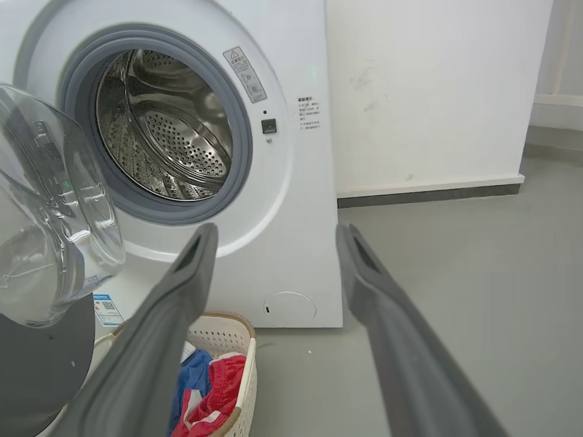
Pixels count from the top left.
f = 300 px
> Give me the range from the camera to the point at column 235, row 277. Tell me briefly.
The point at column 235, row 277 sits 61.4 cm from the camera.
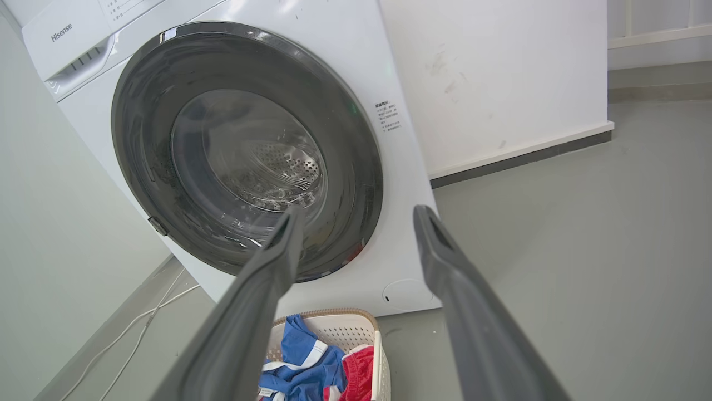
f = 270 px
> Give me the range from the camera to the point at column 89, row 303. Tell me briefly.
The point at column 89, row 303 sits 101.0 cm from the camera.
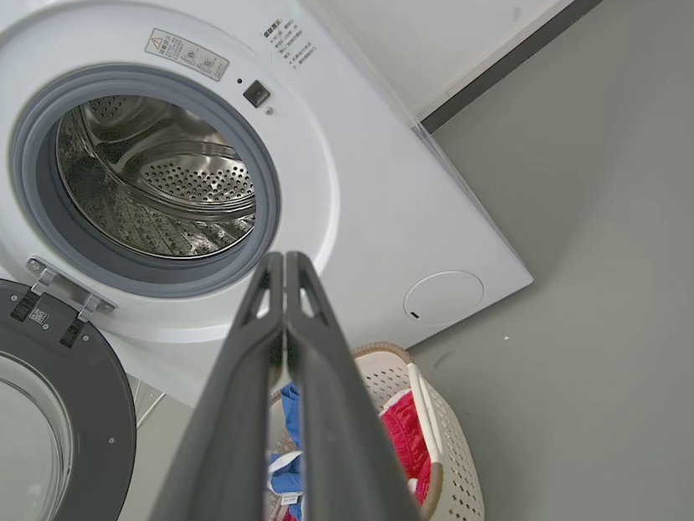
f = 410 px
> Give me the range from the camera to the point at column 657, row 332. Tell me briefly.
The point at column 657, row 332 sits 52.9 cm from the camera.
